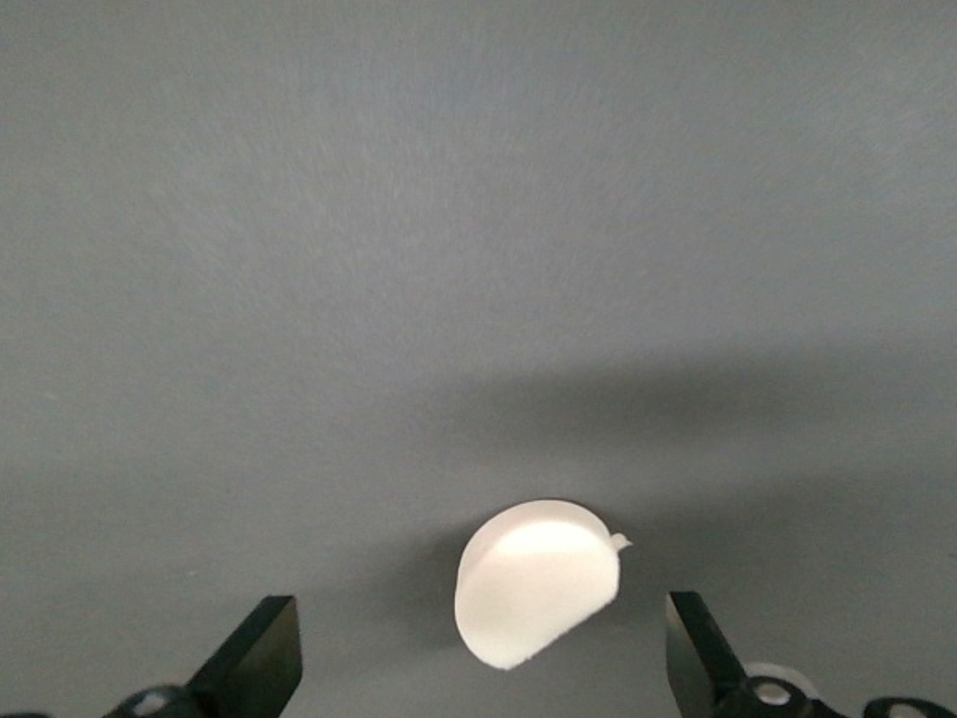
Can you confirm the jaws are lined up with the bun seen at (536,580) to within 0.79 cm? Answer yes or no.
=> no
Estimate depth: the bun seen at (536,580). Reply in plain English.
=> I'd estimate 23.3 cm.
